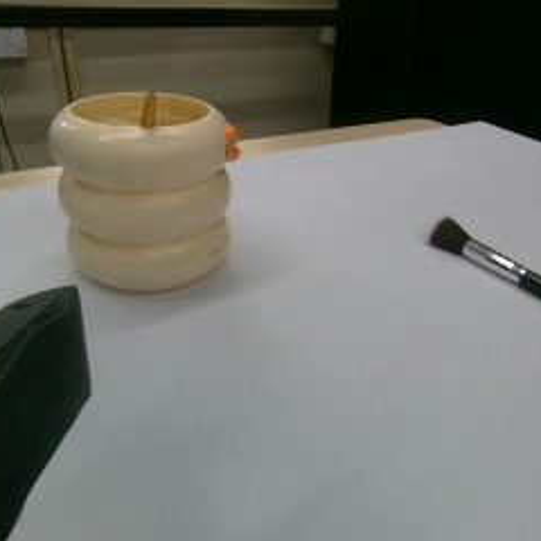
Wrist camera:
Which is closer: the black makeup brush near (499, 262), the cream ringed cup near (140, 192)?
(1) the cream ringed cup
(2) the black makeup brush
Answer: 1
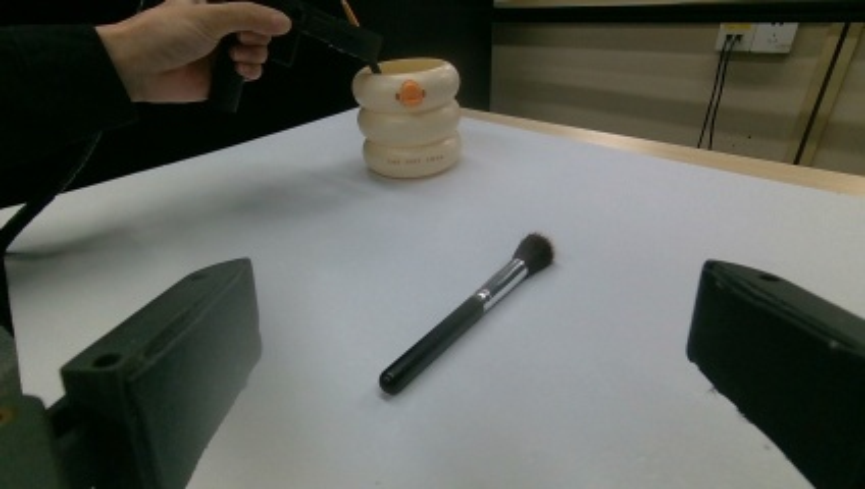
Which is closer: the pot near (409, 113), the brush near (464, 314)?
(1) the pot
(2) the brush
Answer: 2
